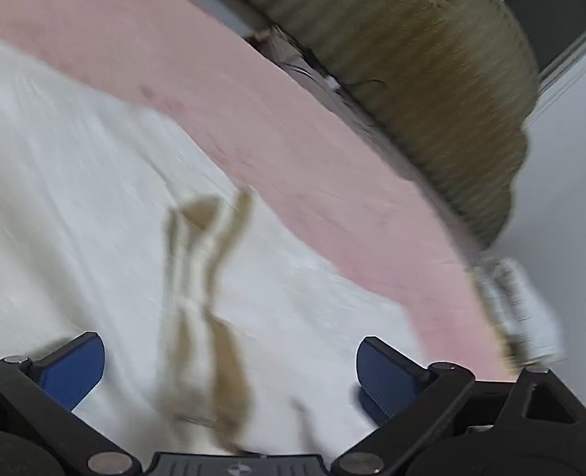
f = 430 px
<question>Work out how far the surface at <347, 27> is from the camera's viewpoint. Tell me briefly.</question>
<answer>It's roughly 1.56 m from the lens.</answer>
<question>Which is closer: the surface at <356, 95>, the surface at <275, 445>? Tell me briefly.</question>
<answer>The nearer one is the surface at <275, 445>.</answer>
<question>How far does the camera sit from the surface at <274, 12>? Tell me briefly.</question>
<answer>That's 1.49 m.</answer>
